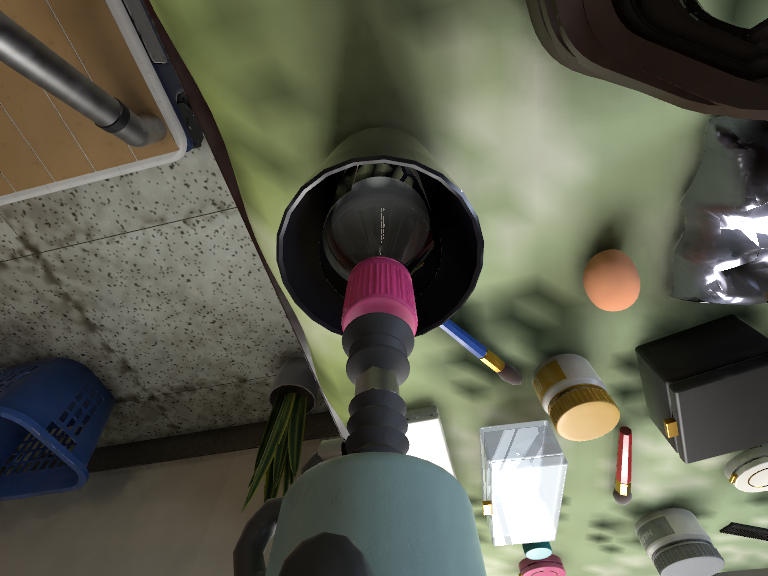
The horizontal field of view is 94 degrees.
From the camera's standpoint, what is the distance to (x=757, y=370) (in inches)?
11.60

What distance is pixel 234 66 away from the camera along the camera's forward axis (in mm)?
235

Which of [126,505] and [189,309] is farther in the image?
[126,505]

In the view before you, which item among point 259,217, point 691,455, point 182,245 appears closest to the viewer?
point 259,217

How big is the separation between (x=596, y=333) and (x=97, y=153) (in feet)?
3.04

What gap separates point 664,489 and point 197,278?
1118 mm

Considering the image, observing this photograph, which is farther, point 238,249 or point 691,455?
point 238,249

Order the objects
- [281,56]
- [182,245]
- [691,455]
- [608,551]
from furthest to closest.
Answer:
1. [182,245]
2. [608,551]
3. [691,455]
4. [281,56]

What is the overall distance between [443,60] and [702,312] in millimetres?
328

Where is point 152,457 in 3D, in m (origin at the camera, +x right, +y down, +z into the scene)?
(-0.865, 0.633, 1.340)

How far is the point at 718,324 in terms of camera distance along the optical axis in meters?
0.34

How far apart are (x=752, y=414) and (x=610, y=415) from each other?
129mm

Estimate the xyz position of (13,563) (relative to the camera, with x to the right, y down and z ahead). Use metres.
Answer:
(-1.152, 0.857, 1.116)

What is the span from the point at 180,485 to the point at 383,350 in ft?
4.80

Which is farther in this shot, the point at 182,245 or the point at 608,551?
the point at 182,245

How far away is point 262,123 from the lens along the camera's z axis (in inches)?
9.92

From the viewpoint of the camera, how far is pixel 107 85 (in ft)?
2.17

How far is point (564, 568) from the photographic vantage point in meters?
0.59

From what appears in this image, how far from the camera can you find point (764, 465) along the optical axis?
0.43 m

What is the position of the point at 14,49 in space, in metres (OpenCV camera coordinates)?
(-0.461, -0.297, 0.447)

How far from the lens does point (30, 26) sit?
0.62 meters

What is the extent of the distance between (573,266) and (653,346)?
128 mm

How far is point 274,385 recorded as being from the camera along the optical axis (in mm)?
1097
